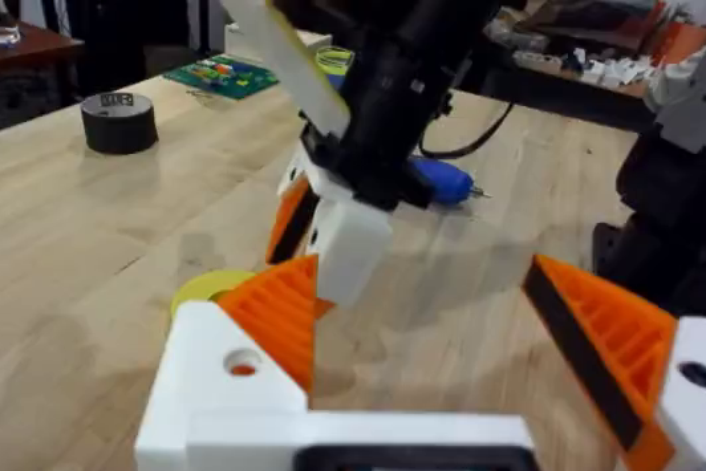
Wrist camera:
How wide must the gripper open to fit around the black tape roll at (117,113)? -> Around 81 millimetres, I'd say.
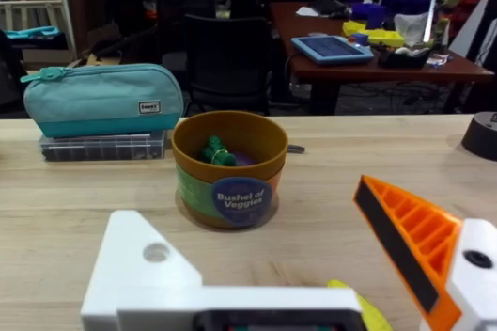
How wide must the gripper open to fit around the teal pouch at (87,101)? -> Around 102 millimetres, I'd say.
